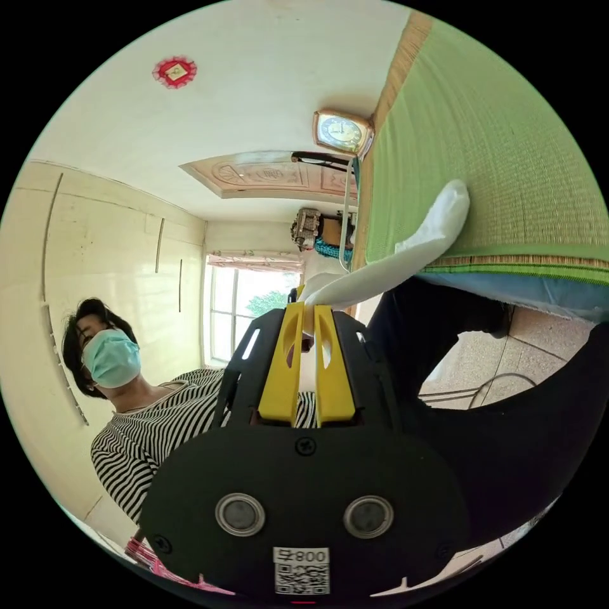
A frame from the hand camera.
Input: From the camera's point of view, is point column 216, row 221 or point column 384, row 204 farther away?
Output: In terms of distance to the camera, between point column 384, row 204 and point column 216, row 221 the larger belongs to point column 216, row 221.
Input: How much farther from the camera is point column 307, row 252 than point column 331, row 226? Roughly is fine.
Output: The distance from the camera to point column 307, row 252 minus the distance to point column 331, row 226 comes out to 0.8 metres.
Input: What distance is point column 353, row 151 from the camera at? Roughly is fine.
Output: The distance from the camera to point column 353, row 151 is 1.2 metres.
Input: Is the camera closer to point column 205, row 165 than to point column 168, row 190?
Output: Yes.
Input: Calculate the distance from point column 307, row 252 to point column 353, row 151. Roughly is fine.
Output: The segment joining point column 307, row 252 and point column 353, row 151 has a length of 2.6 metres.
